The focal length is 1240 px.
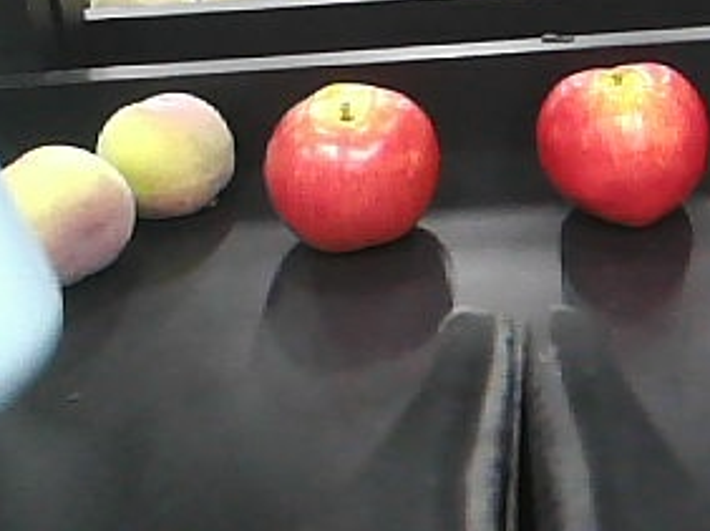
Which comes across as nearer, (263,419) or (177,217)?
(263,419)

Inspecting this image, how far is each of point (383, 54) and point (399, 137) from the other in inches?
5.28

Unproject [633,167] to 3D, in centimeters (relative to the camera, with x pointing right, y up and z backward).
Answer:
(14.9, 5.1, -66.1)

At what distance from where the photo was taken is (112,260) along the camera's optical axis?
0.733 m

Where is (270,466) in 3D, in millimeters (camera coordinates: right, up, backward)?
(-35, -86, -568)

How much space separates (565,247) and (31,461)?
0.957 ft

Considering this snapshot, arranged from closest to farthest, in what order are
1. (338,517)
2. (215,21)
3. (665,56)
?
1. (338,517)
2. (665,56)
3. (215,21)

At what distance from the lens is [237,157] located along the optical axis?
2.720 ft

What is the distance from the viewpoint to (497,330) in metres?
0.111

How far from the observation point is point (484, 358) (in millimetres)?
105

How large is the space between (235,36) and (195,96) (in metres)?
0.111

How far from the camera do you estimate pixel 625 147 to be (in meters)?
0.659

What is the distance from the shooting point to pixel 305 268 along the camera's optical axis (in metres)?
0.715

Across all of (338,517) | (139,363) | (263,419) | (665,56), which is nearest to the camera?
(338,517)

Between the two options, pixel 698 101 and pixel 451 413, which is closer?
pixel 451 413

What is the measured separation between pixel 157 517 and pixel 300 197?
0.201 meters

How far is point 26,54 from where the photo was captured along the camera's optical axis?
0.851 metres

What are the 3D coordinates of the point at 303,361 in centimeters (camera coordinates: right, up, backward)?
(-2.5, -4.6, -63.4)

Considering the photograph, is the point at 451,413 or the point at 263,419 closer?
the point at 451,413

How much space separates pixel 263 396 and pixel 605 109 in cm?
23.6

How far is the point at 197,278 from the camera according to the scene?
0.721 metres

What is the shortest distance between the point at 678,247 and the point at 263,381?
23.5 centimetres

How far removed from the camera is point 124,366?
65.2 cm
